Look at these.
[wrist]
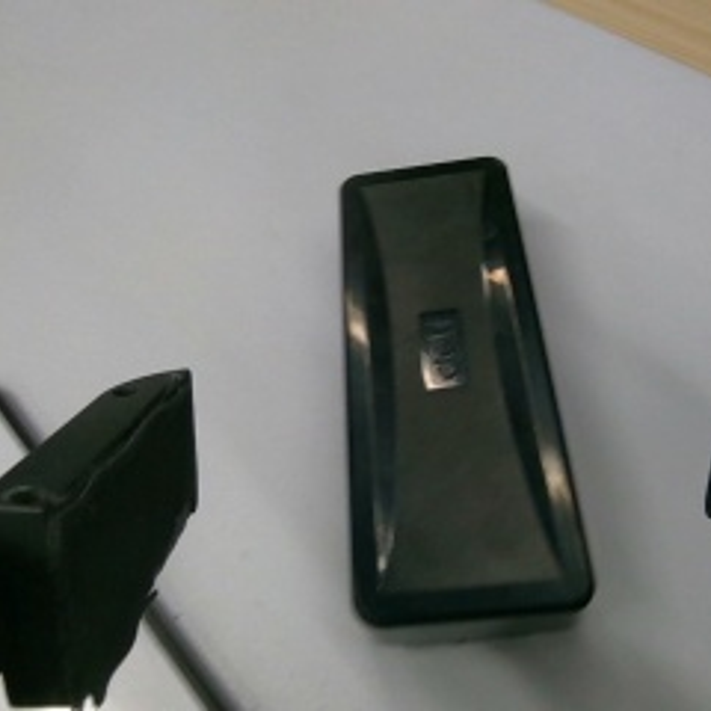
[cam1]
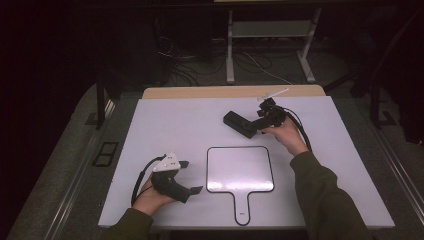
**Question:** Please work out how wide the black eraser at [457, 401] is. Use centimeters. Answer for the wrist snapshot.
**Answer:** 4.7 centimetres, roughly.

